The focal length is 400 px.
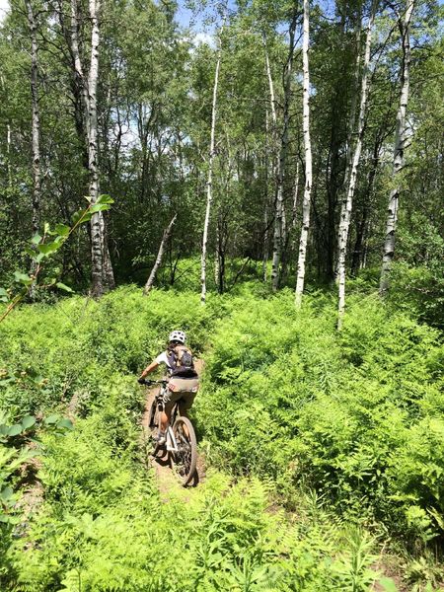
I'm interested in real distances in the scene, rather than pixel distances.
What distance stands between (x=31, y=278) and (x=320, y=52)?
69.3 feet

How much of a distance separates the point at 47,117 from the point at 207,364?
57.4ft

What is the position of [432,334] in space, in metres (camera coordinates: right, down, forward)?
(4.69, 0.87, 8.95)

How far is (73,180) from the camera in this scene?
21734 millimetres

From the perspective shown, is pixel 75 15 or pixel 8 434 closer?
pixel 8 434

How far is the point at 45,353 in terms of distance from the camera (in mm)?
9227

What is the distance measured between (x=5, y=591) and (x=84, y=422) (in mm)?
3481

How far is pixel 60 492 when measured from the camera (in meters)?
4.57

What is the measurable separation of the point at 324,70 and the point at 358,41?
13.1 feet

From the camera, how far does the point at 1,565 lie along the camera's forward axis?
9.11 ft

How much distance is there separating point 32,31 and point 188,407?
16.0 meters

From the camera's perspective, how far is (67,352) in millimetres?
9203

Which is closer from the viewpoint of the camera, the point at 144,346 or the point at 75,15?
the point at 144,346

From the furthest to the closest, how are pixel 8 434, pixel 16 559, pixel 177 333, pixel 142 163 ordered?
pixel 142 163 > pixel 177 333 > pixel 16 559 > pixel 8 434

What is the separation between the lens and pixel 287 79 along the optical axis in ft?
55.2

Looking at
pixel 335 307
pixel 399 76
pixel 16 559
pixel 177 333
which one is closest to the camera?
pixel 16 559

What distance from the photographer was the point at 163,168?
30.7m

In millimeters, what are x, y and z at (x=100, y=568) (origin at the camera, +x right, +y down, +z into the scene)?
(-888, 1989, 2930)

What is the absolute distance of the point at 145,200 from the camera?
89.5 ft

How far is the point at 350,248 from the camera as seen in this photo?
31.5m

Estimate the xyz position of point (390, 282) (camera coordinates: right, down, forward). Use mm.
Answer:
(5462, -433, 13047)

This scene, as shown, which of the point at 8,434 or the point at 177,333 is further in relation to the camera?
the point at 177,333

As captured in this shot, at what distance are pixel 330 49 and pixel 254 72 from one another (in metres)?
4.39
